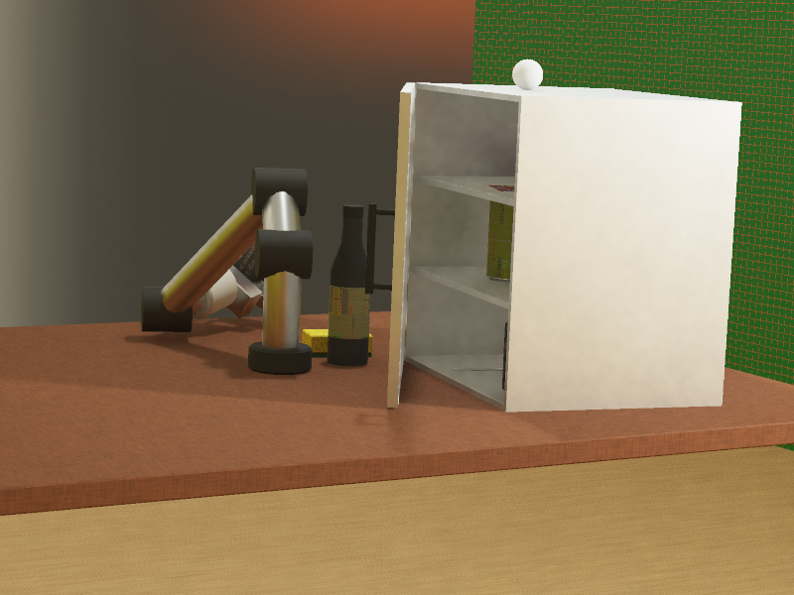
Question: i need the depth for the bottle at pixel x=349, y=296
Answer: 2.89 m.

Question: i need the depth for the surface at x=736, y=14
Answer: 7.06 m.

Question: i need the depth for the surface at x=426, y=200
Answer: 2.94 m.

Question: i need the depth for the surface at x=384, y=351
Answer: 3.05 m.

Question: i need the depth for the ball at pixel x=527, y=74
Answer: 2.78 m.

